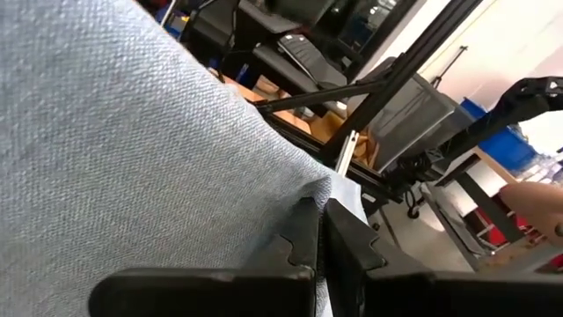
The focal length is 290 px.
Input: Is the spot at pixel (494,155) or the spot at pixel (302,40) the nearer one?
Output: The spot at pixel (302,40).
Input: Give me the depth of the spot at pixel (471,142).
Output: 0.666 meters.
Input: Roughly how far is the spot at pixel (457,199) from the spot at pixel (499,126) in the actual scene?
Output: 2.638 meters.
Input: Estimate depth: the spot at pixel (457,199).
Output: 2.886 meters.
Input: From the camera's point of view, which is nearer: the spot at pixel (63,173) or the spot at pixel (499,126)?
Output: The spot at pixel (63,173).
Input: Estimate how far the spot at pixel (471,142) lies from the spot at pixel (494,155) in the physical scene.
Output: 1.651 meters.
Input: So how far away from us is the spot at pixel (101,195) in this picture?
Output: 0.094 meters.
